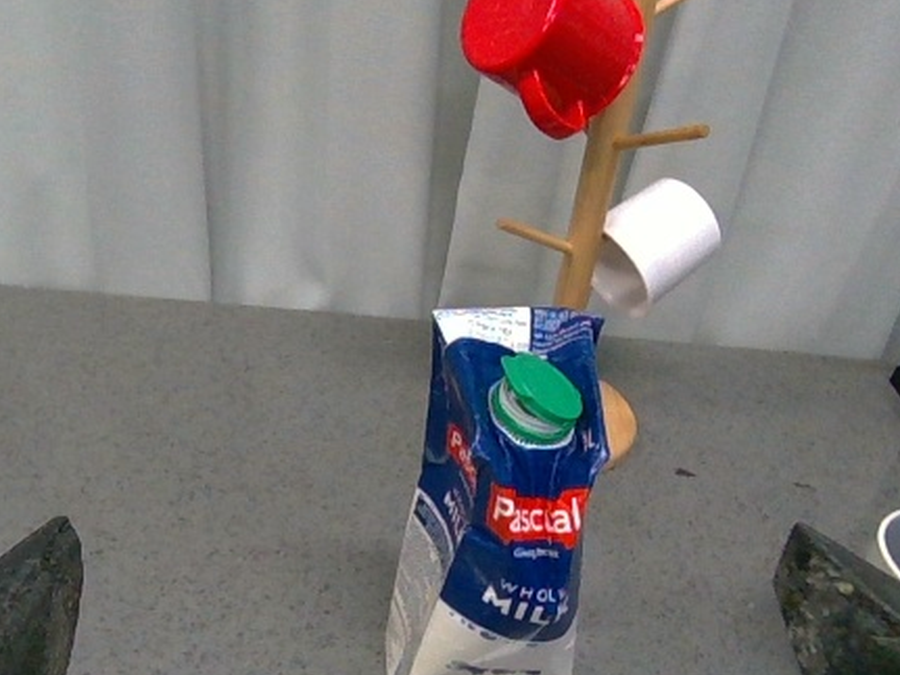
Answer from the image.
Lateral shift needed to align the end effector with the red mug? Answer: 91 mm to the right.
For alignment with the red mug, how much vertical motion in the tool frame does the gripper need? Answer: 21 mm up.
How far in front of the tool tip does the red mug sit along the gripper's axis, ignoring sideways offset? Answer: 356 mm.
